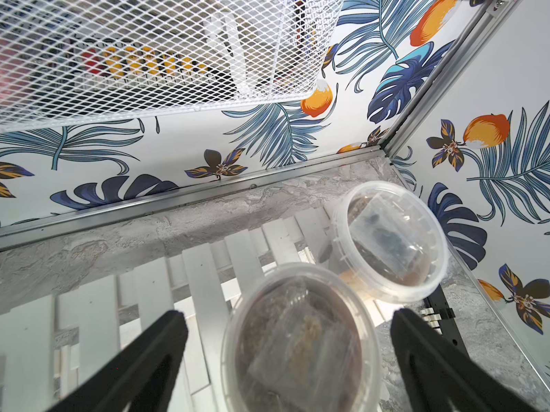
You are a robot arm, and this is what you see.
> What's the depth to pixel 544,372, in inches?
about 19.1 in
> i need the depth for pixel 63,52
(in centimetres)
about 14.3 cm
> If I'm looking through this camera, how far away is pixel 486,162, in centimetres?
about 48.6 cm
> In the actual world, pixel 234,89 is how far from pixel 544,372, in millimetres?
about 810 mm
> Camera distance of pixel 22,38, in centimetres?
about 13.4 cm
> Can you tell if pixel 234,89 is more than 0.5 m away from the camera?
no
